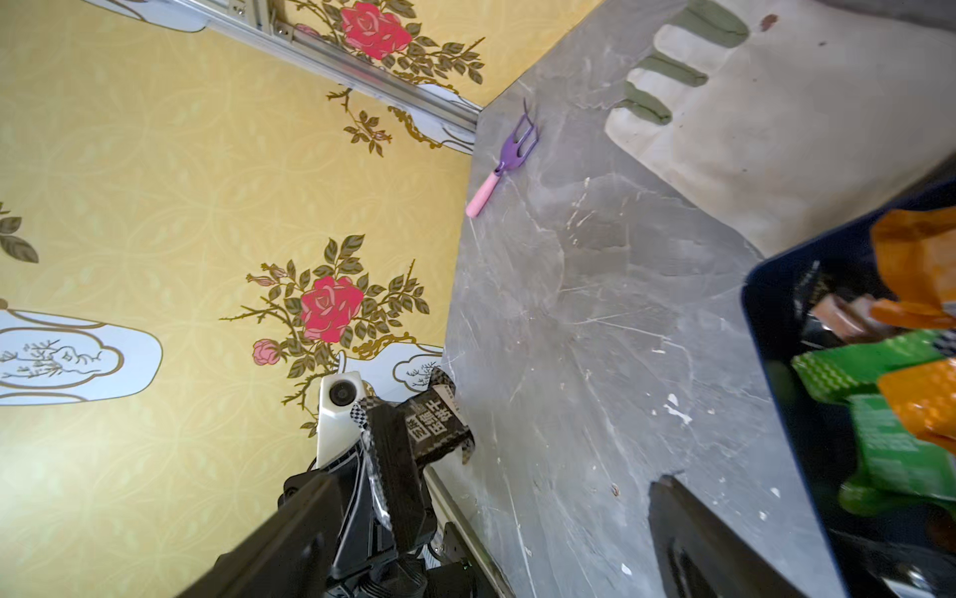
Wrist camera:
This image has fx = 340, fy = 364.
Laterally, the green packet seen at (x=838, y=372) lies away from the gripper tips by 19 cm right.
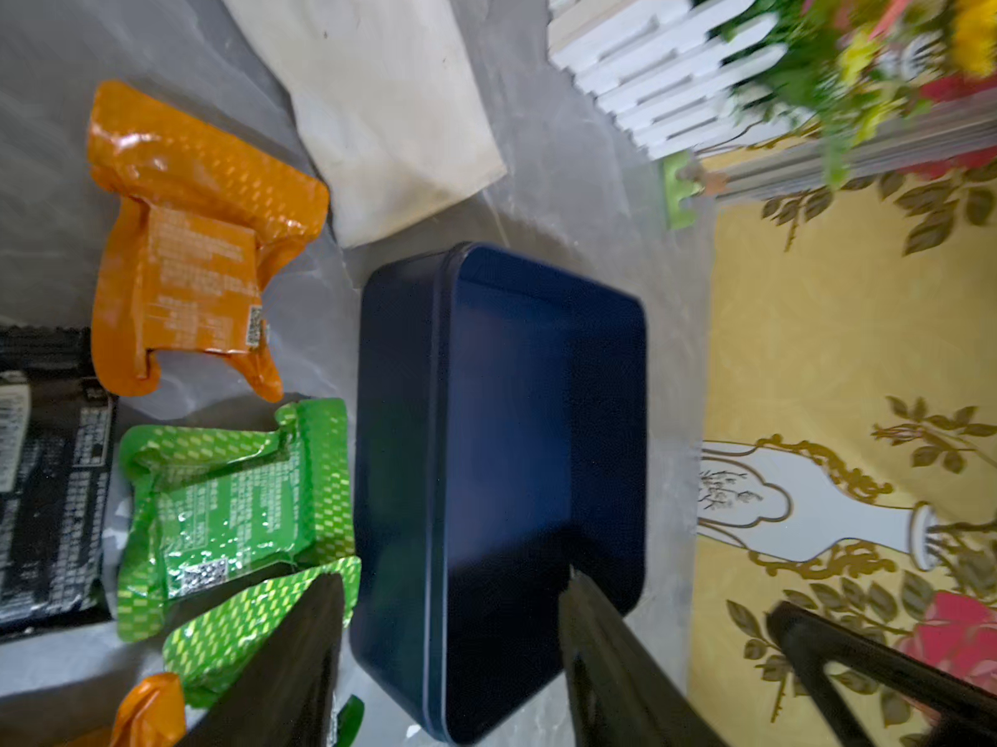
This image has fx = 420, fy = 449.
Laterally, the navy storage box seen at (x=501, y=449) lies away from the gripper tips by 4 cm right.
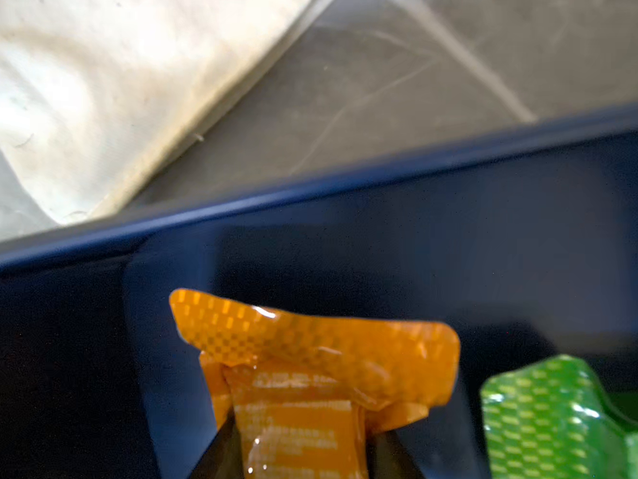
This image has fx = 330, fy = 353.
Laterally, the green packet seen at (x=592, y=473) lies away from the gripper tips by 7 cm right.
